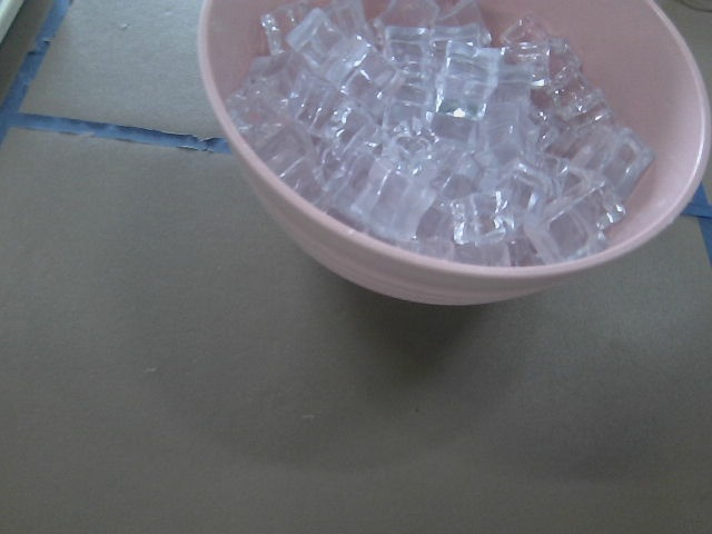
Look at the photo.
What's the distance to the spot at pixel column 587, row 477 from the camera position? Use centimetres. 23.3 centimetres.
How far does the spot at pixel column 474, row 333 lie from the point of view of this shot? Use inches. 10.1 inches.
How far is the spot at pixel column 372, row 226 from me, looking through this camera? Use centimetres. 19.9 centimetres.
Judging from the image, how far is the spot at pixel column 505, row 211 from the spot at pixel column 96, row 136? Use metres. 0.217 metres.
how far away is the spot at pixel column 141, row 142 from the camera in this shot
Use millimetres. 280 millimetres.
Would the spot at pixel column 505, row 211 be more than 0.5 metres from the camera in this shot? No.
